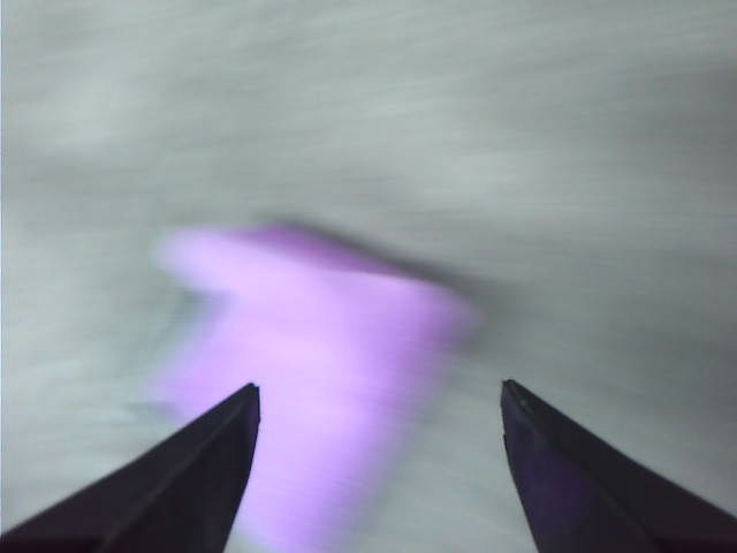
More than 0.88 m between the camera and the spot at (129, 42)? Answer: No.
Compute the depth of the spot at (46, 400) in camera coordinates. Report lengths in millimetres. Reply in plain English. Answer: The spot at (46, 400) has a depth from the camera of 311 mm.
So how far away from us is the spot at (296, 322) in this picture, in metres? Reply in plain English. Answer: The spot at (296, 322) lies at roughly 0.232 m from the camera.
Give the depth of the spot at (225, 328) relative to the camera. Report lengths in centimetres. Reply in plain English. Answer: The spot at (225, 328) has a depth from the camera of 24.7 cm.
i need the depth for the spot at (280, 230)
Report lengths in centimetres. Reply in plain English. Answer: The camera sees the spot at (280, 230) at a depth of 26.4 cm.
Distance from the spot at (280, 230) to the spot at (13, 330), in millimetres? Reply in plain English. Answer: In the real scene, the spot at (13, 330) and the spot at (280, 230) are separated by 210 mm, point to point.
